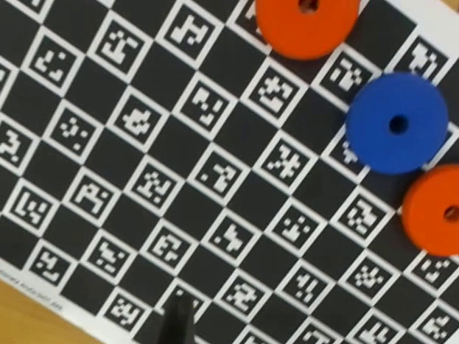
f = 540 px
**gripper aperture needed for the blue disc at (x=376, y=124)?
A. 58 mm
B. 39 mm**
B.

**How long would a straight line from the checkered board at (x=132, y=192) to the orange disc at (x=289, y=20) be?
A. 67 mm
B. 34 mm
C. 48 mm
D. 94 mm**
D.

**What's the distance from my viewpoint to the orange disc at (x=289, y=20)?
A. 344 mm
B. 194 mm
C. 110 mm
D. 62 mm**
B.

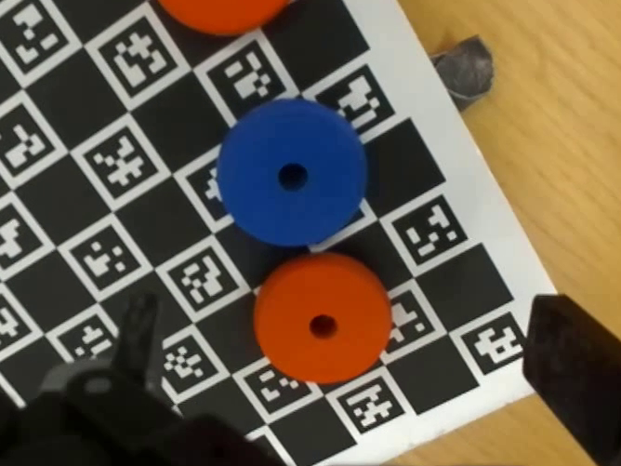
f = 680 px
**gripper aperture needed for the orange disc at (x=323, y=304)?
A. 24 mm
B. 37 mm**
B.

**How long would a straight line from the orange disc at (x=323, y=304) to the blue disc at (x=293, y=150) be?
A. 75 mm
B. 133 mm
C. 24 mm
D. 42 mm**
D.

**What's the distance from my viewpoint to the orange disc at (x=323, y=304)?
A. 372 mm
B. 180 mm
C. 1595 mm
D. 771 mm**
B.

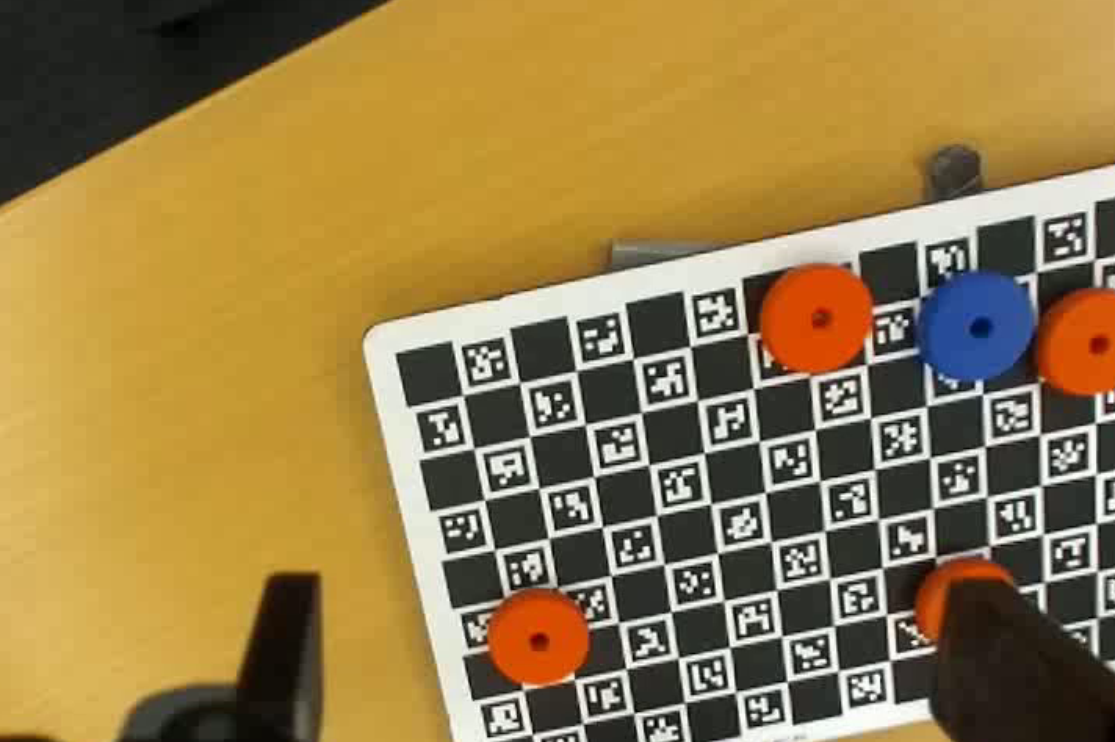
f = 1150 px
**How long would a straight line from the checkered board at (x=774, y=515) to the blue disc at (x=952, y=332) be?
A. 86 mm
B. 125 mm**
A.

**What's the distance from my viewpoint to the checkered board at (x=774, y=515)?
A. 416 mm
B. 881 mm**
A.

